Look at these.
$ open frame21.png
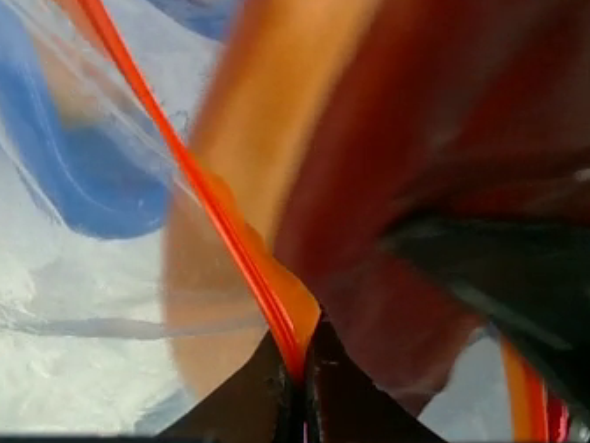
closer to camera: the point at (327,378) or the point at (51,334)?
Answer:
the point at (327,378)
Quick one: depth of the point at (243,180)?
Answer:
151 millimetres
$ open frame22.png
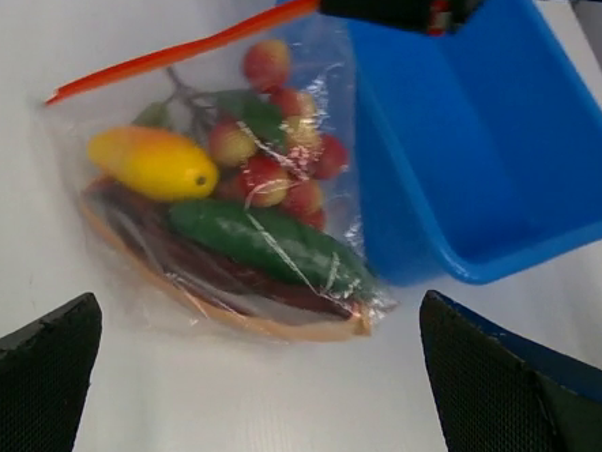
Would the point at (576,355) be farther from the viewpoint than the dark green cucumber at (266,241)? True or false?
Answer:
true
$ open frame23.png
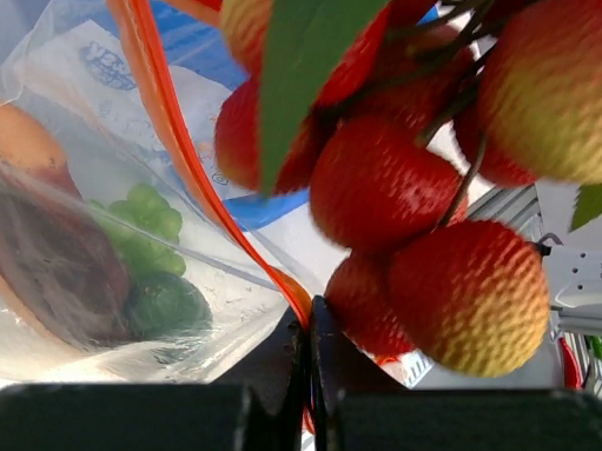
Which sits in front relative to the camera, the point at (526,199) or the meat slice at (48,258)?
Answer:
the meat slice at (48,258)
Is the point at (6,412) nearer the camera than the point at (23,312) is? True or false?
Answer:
true
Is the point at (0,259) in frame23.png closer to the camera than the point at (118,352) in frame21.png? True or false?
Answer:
true
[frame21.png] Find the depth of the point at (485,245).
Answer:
132 millimetres
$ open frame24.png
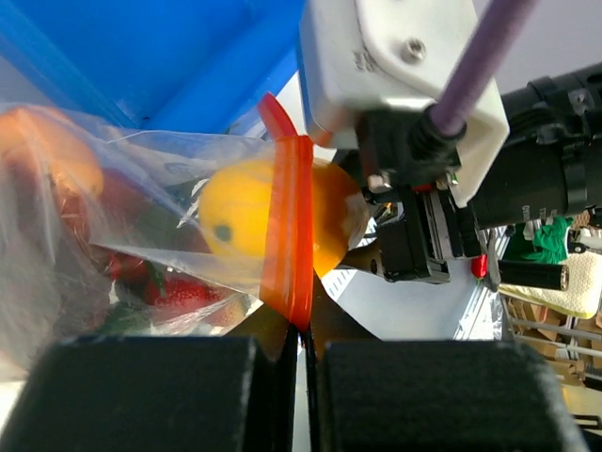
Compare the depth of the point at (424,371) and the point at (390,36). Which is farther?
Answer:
the point at (390,36)
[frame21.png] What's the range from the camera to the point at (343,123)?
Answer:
149 millimetres
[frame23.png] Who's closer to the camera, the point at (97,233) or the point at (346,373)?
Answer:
the point at (346,373)
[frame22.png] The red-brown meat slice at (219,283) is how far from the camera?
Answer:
380 millimetres
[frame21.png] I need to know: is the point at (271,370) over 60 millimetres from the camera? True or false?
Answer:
true
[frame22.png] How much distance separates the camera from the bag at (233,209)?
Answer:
370 millimetres
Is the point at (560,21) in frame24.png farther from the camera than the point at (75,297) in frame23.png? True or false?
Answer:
true
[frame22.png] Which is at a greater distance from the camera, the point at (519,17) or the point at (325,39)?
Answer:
the point at (519,17)
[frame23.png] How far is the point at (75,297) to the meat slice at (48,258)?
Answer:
33 millimetres
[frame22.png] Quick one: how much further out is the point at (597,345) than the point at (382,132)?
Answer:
177 millimetres
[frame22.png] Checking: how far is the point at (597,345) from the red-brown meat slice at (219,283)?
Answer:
469 millimetres
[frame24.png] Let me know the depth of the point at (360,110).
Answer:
135 millimetres
